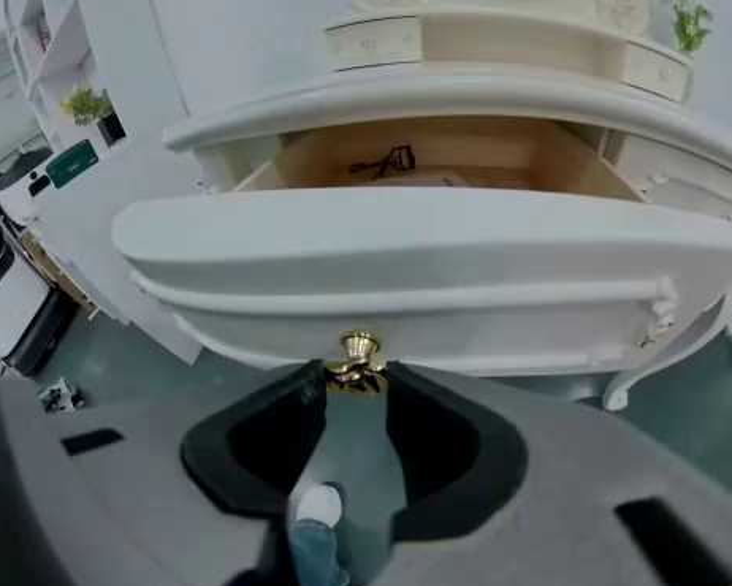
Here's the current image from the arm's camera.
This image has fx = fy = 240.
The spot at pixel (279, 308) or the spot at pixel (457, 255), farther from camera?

the spot at pixel (279, 308)

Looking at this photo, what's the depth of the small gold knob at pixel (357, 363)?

around 11.4 centimetres

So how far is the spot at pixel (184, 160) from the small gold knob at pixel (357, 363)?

around 93.9 centimetres

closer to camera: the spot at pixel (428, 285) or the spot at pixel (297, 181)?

the spot at pixel (428, 285)

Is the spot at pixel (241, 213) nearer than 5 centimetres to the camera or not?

no

